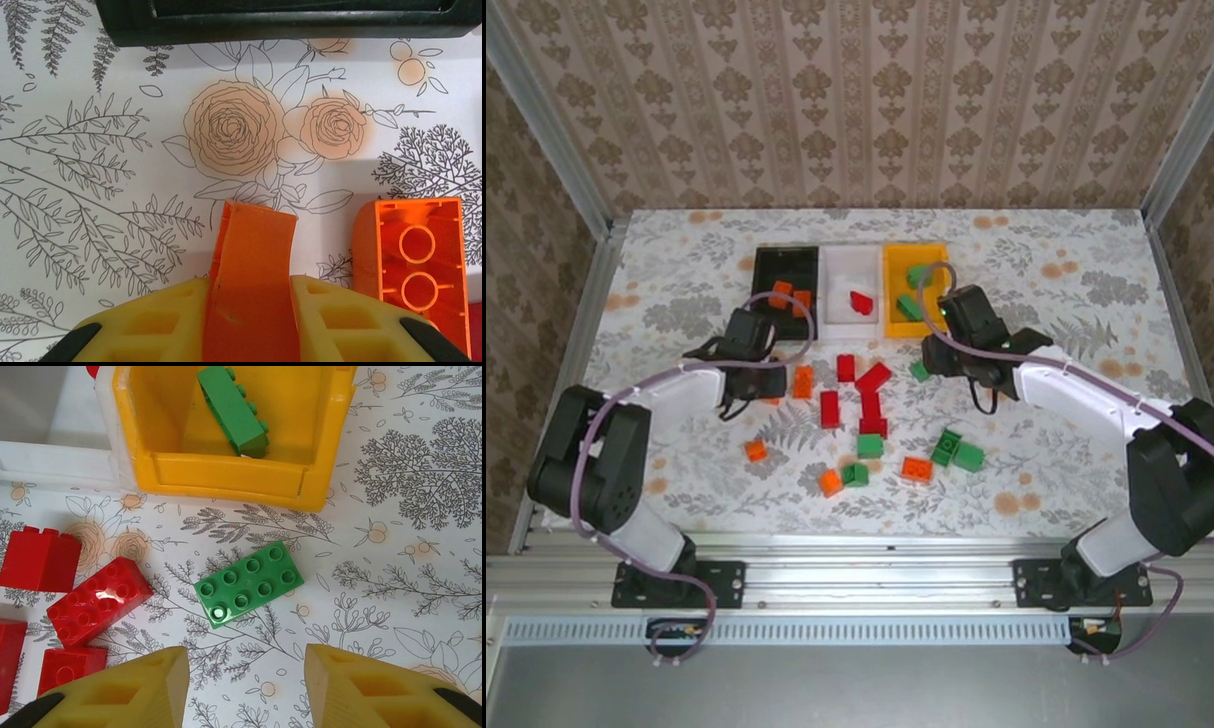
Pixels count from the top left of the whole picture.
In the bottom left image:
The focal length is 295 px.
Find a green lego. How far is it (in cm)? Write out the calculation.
Pixel: (248, 583)
Opposite edges: (203, 608), (292, 561)
Size in the image = √((292 - 203)² + (608 - 561)²) = 101 px
Real size ≈ 6.3 cm
Distance = focal length · real size / size in the image = 295 · 6.3 / 101 = 18.4 cm
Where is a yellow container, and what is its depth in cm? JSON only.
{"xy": [227, 475], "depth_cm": 17.6}
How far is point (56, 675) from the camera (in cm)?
18.6
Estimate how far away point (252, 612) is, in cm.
19.8
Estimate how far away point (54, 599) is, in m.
0.220
